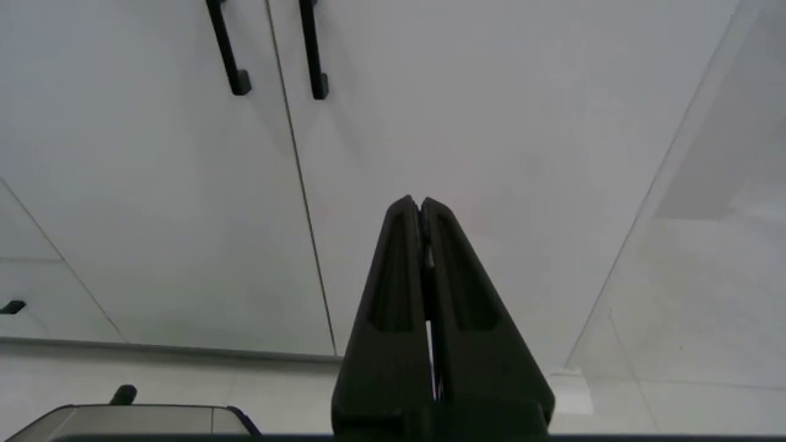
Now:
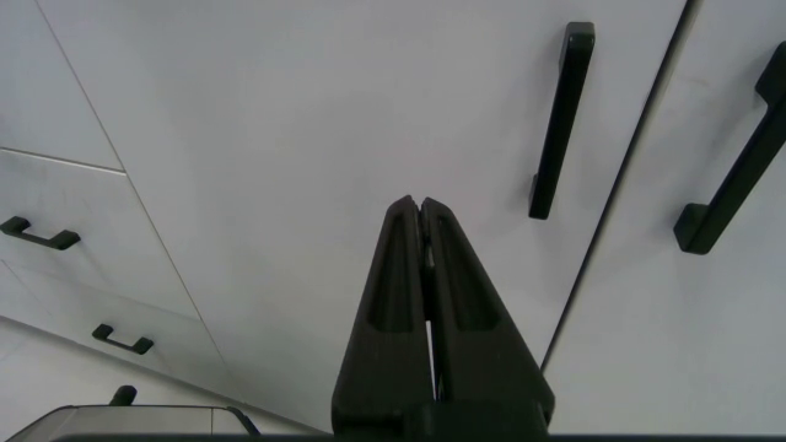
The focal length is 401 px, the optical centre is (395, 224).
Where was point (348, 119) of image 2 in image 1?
[114, 49]
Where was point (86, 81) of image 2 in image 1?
out of view
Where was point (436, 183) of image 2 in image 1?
[179, 84]
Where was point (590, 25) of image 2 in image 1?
out of view
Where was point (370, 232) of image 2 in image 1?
[158, 131]
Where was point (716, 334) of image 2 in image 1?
[365, 156]
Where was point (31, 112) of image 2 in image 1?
out of view
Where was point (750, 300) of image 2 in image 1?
[365, 127]
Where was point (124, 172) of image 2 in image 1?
out of view
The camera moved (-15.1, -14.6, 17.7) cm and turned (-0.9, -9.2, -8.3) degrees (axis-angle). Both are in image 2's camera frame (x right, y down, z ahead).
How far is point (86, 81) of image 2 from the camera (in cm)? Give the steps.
In image 1: out of view, so can't triangulate
Depth by eye ~ 29.2 cm
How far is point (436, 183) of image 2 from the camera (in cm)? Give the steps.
In image 1: (179, 84)
Lens distortion: small
Without the rotation = (179, 84) rotated by (0.9, 9.2, 8.3) degrees = (276, 63)
Shift in x = 276 - 436 = -160 px
Pixels from centre = 276 - 395 = -119 px
Depth = (focal length * move right - pixels from centre * move ahead) / shift = (401 * (-15.1) - (-119) * 17.7) / (-160) = (-6055.1 - (-2106.3)) / (-160) = -3948.8 / (-160) = 24.7 cm
